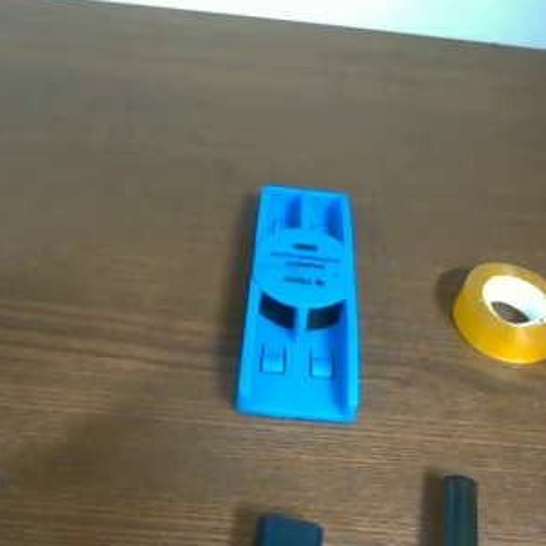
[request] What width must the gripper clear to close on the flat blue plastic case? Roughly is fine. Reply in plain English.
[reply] It measures about 5cm.
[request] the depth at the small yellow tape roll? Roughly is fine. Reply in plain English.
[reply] Estimated at 32cm.
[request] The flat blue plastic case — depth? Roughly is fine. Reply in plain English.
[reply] 28cm.
